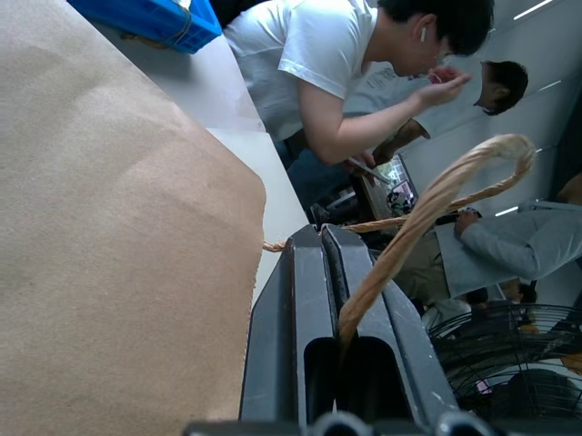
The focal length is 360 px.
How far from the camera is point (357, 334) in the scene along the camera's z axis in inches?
2.37

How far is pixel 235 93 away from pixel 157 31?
0.697 ft

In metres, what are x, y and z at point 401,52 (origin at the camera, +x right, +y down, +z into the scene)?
(0.248, -0.373, 0.806)

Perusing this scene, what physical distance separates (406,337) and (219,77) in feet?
1.792

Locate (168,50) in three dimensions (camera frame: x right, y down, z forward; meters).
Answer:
(-0.147, -0.202, 0.432)

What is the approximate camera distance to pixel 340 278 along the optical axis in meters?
0.071

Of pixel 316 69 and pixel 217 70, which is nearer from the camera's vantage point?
pixel 217 70

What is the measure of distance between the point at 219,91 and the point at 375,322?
0.512 metres

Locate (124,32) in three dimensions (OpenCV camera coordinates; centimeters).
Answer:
(-16.6, -18.5, 35.6)

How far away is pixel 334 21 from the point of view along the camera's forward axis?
0.729 meters

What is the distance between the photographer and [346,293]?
0.220 ft

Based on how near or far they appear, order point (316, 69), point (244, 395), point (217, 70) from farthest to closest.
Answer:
point (316, 69), point (217, 70), point (244, 395)

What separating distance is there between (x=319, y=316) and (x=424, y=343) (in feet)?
0.060

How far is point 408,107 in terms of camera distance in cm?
80.3

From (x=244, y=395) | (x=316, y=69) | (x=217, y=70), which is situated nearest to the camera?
(x=244, y=395)

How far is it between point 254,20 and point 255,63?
9.4cm

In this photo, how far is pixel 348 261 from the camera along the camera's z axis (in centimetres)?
7.4

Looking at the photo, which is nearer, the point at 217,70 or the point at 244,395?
the point at 244,395

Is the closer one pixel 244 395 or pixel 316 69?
pixel 244 395

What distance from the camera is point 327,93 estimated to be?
0.761 m

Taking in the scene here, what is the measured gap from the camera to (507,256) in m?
1.162

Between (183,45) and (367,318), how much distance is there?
464 mm

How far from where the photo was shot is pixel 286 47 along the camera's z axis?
755 mm
